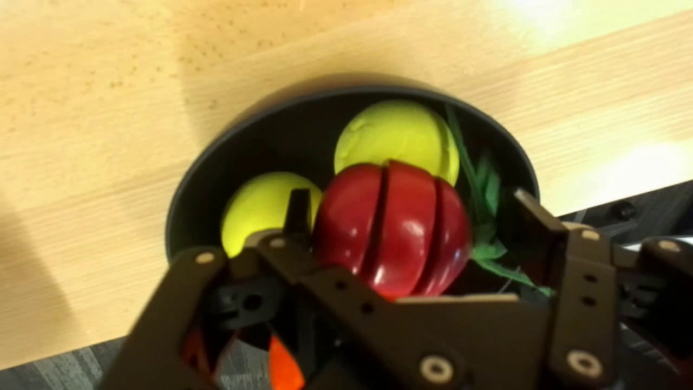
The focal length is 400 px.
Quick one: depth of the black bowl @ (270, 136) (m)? 0.221
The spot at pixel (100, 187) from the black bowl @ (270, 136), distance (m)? 0.103
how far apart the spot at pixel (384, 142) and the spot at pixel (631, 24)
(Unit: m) 0.148
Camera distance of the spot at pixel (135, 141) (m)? 0.214
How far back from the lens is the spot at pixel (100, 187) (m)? 0.228
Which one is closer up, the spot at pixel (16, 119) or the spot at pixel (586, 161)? spot at pixel (16, 119)
